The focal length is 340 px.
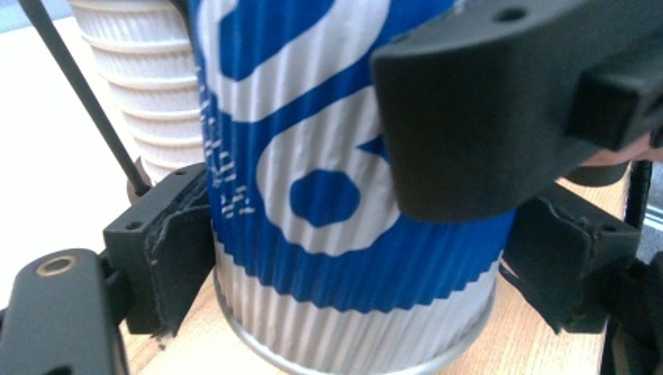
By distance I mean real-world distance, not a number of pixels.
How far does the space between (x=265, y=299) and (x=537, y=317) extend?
0.148 m

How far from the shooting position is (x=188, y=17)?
11.7 cm

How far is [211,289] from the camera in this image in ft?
0.552

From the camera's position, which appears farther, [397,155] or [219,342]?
[219,342]

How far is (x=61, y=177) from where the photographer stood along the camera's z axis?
22.4cm

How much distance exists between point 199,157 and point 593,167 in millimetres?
166

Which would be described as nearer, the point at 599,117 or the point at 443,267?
the point at 599,117

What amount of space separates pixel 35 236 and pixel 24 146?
0.100m

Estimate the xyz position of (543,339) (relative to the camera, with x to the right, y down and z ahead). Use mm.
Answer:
(96, 69, 153)

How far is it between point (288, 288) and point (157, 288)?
27 mm

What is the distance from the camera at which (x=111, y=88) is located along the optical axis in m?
0.148

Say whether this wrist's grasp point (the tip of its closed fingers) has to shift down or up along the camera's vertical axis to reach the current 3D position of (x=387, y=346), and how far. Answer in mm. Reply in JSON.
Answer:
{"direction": "down", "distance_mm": 30}

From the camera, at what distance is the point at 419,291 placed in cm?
6.3

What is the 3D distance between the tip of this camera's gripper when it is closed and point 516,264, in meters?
0.049

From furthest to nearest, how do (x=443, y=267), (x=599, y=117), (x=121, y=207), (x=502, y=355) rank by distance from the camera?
1. (x=121, y=207)
2. (x=502, y=355)
3. (x=443, y=267)
4. (x=599, y=117)

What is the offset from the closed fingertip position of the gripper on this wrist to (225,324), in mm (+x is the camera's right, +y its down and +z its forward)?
(-59, 61, 45)

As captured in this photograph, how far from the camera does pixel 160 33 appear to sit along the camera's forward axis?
125 mm

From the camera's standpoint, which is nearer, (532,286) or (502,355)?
(532,286)

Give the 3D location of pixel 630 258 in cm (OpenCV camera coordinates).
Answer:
(6.0, 1.4, 6.7)

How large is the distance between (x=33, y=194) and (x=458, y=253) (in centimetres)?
26.0

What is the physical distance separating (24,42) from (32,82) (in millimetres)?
109

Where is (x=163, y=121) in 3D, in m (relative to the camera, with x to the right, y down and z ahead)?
(-0.075, -0.030, 0.150)

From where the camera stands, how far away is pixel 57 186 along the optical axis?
0.714 ft

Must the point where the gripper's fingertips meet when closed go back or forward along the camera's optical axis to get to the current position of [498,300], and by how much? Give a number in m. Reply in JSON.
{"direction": "forward", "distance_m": 0.055}

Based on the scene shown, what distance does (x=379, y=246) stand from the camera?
0.192 feet

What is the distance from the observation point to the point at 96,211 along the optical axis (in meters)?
0.203

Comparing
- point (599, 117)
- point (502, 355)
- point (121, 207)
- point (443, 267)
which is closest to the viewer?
point (599, 117)
